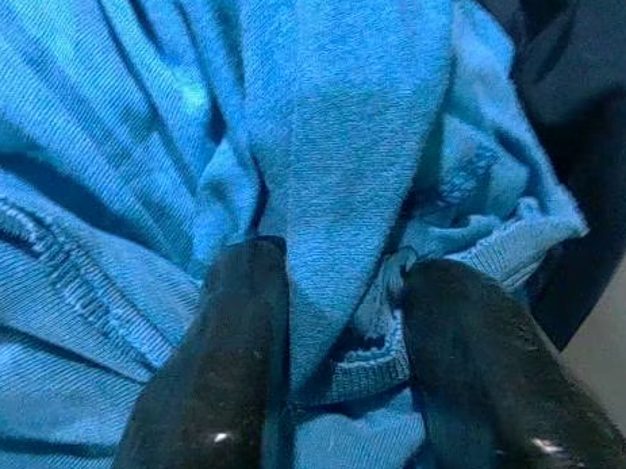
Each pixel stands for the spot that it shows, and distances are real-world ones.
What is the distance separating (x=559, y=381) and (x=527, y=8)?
0.532 feet

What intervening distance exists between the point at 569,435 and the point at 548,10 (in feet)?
0.562

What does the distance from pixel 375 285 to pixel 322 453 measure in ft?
0.096

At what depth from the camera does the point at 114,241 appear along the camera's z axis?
96mm

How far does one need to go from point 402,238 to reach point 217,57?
4.9 cm

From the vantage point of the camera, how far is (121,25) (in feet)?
0.334

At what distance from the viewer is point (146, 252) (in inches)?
3.90

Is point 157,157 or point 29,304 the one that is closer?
point 29,304

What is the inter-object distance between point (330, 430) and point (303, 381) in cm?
1.1

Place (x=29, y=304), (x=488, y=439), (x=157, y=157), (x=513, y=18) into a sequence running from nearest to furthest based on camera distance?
(x=488, y=439), (x=29, y=304), (x=157, y=157), (x=513, y=18)

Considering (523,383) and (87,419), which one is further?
(87,419)

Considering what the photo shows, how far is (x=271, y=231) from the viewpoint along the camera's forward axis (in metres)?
0.099

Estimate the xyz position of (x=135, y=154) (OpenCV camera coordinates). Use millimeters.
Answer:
(-33, -15, 103)

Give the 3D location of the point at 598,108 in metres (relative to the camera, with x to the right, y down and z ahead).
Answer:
(0.097, -0.043, 0.185)

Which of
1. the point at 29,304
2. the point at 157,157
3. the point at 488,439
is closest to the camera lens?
the point at 488,439

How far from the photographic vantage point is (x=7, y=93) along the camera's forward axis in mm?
91

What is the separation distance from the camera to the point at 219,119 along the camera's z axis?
0.106m

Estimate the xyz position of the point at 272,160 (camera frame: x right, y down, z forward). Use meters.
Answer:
(-0.007, -0.013, 0.092)

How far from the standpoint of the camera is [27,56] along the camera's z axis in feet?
0.309

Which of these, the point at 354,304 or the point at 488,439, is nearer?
the point at 488,439

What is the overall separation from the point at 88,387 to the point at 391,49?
7.2 cm

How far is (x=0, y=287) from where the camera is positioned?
0.271 ft

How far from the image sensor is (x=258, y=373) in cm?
6.4
